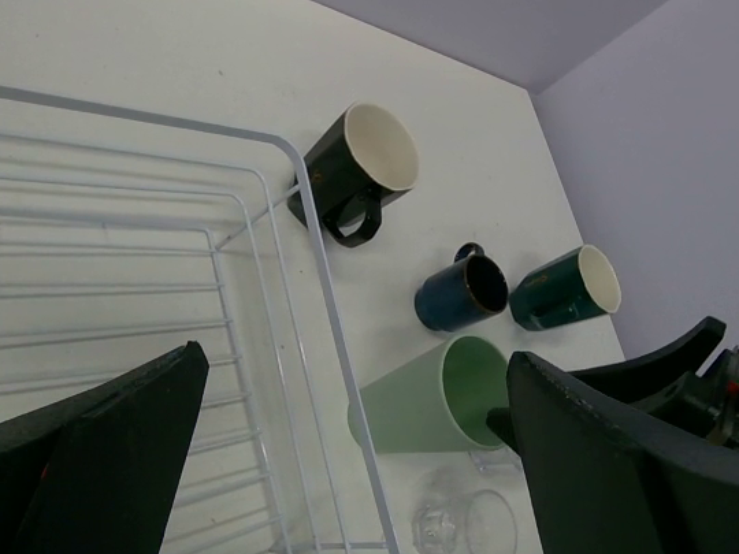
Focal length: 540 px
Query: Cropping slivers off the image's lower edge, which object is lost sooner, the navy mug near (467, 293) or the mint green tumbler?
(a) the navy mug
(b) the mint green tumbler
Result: (b) the mint green tumbler
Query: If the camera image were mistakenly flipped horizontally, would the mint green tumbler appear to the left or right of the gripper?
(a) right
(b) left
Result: (b) left
